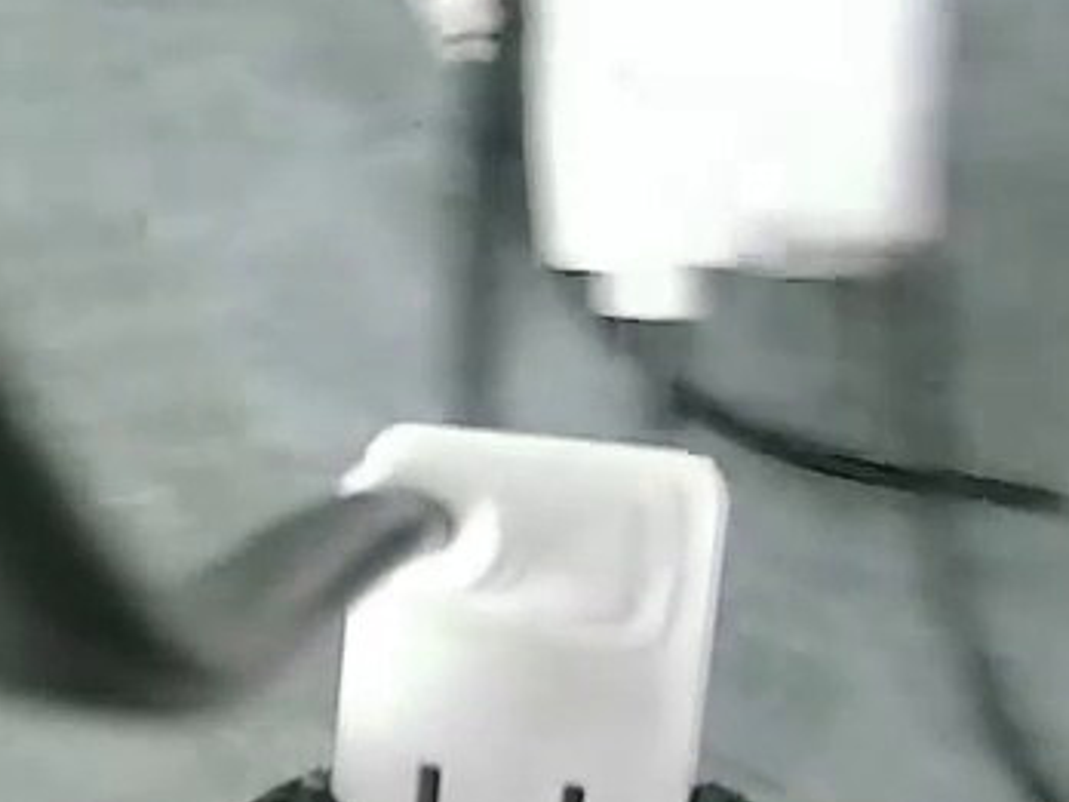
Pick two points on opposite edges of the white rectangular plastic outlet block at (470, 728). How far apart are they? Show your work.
Actual span ≈ 3.2 cm
Endpoints: (339, 715), (697, 752)
Span in the image = √((697 - 339)² + (752 - 715)²) = 360 px
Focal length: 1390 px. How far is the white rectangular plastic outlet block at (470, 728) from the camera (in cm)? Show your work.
Depth = focal length × actual span / span in the image = 1390 × 3.2 / 360 = 12.4 cm
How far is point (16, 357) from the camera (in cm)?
23.7
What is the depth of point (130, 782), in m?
0.246
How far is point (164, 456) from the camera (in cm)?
23.9
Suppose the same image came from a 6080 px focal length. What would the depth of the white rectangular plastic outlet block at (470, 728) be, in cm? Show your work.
Depth = focal length × actual span / span in the image = 6080 × 3.2 / 360 = 54.0 cm
